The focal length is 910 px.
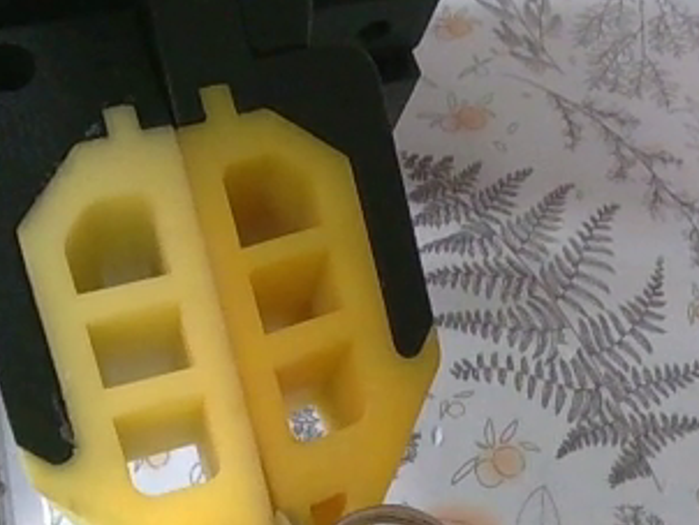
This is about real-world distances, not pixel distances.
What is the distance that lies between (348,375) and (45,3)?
0.057m

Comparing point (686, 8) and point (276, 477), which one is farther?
point (686, 8)

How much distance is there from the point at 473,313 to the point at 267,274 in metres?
0.231

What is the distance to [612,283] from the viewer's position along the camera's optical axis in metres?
0.341

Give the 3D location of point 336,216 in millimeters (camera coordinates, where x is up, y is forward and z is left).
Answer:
(6, 109, 1)

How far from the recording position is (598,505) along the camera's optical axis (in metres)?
0.290

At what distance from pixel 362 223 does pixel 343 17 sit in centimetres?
4.4

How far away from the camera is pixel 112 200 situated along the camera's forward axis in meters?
0.102

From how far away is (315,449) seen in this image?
0.356 feet

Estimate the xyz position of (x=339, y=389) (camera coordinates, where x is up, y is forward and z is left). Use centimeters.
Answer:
(-1.6, 11.5, 0.1)

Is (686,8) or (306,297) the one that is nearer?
(306,297)

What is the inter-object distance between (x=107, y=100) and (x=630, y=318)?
0.875 feet

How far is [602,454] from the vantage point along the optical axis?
301 millimetres

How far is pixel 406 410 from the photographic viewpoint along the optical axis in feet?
0.367

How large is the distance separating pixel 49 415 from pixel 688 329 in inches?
11.01

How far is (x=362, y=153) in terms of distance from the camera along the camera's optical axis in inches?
4.32

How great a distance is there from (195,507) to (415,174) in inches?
10.85

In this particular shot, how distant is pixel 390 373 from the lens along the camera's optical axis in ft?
0.364

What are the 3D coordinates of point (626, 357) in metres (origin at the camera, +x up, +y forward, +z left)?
(-0.034, 0.322, -0.099)

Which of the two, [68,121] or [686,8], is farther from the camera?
[686,8]

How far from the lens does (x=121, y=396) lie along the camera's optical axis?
0.333ft
